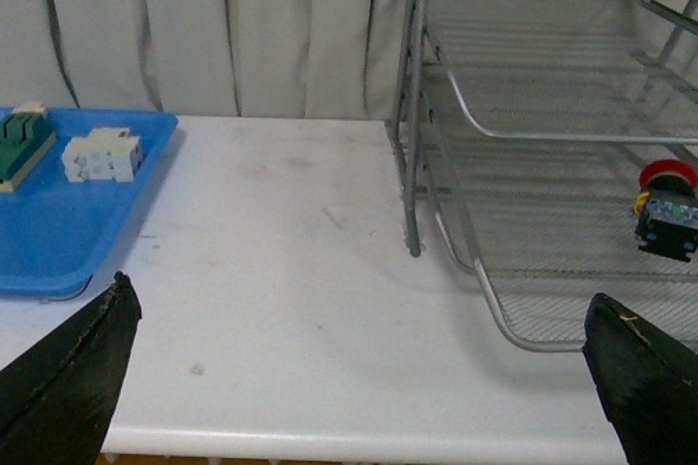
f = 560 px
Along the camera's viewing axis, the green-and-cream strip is 24.6 inches out.
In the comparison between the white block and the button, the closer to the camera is the button.
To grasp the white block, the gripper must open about 3.4 inches.
